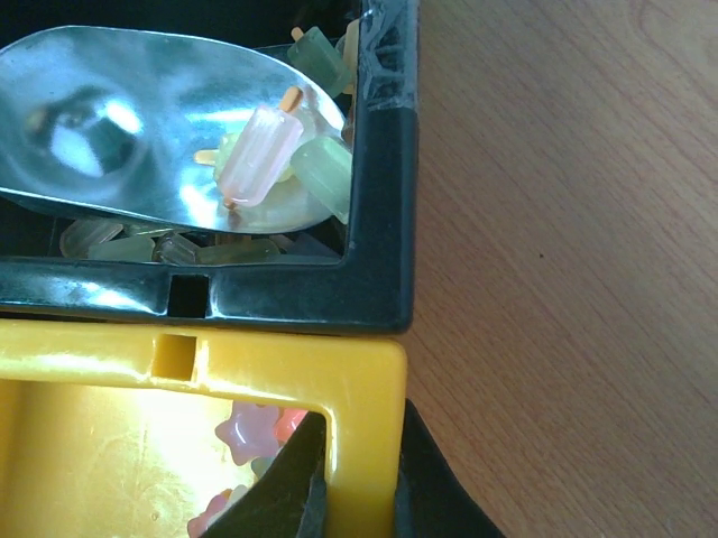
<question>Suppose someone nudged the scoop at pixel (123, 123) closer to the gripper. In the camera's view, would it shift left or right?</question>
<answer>right</answer>
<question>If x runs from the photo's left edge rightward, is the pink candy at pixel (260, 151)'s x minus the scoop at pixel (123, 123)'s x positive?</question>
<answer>yes</answer>
